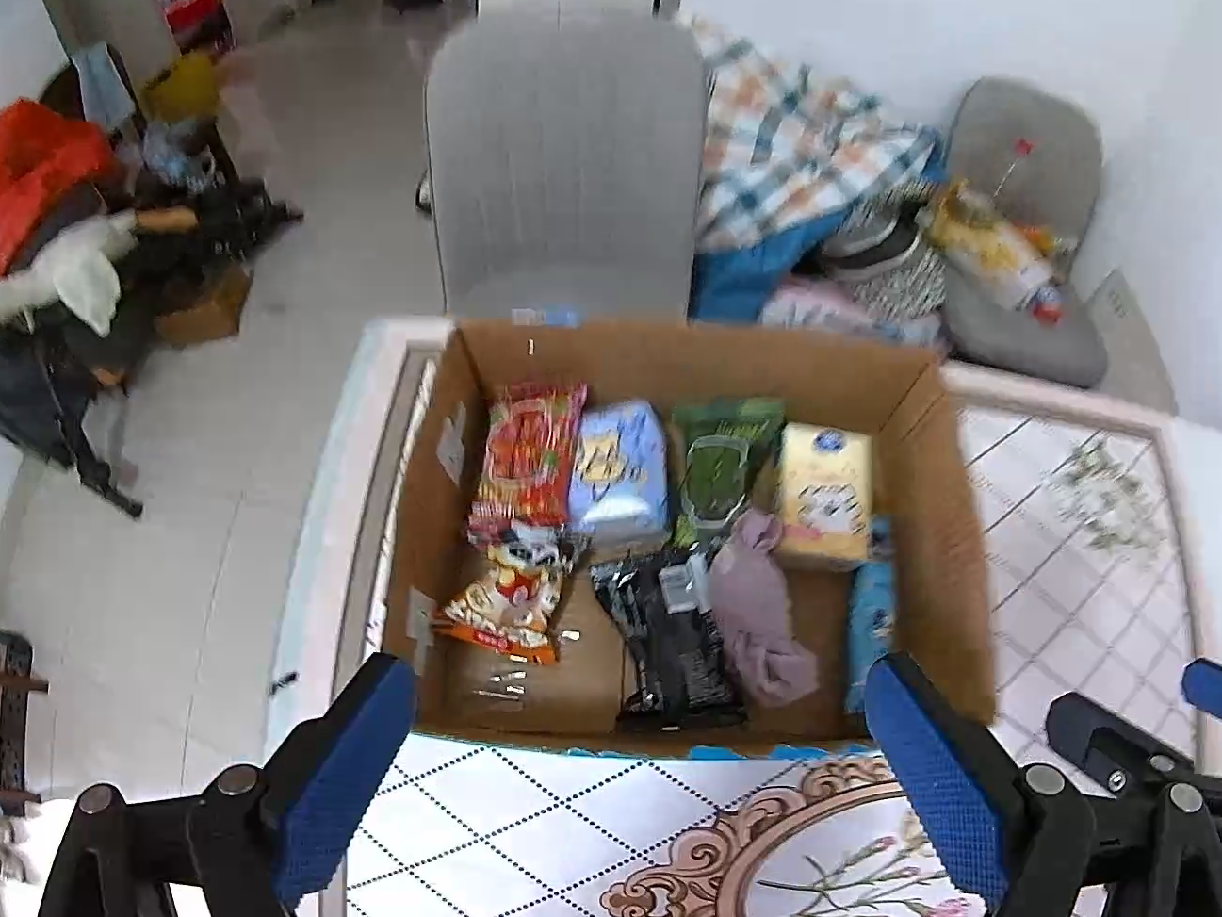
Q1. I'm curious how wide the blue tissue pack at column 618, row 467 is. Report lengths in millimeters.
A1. Something like 66 mm.

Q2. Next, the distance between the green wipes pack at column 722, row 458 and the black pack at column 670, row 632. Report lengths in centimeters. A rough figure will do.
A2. 12 cm or so.

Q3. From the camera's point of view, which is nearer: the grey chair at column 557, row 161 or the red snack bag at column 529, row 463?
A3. It looks like the red snack bag is nearer.

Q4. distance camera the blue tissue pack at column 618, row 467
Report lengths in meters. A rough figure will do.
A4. Its depth is about 0.38 m.

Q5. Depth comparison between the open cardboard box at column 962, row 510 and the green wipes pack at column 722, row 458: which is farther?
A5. The green wipes pack is the more distant one.

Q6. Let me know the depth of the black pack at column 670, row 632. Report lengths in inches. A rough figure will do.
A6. 14 in, roughly.

